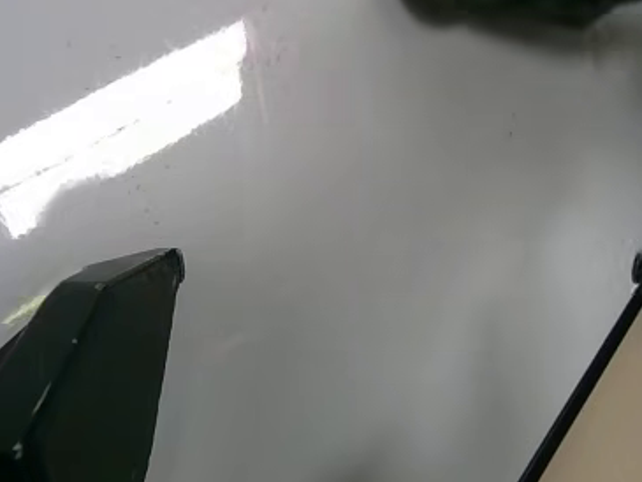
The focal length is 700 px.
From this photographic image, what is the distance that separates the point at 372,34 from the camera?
0.574 feet

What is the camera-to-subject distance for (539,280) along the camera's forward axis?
179mm

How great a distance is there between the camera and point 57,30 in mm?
139

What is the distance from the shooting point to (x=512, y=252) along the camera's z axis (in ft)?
0.58

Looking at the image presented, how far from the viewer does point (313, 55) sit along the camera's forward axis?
6.54 inches

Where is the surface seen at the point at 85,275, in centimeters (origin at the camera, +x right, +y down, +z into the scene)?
(-2.9, 0.4, 8.6)

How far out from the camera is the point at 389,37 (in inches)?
6.96

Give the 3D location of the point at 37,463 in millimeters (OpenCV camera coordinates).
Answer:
(-25, 19, 62)

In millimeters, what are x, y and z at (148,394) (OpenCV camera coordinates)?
(-22, 19, 90)

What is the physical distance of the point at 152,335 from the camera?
92 mm

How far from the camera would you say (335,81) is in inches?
6.60

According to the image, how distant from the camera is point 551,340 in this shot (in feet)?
0.58
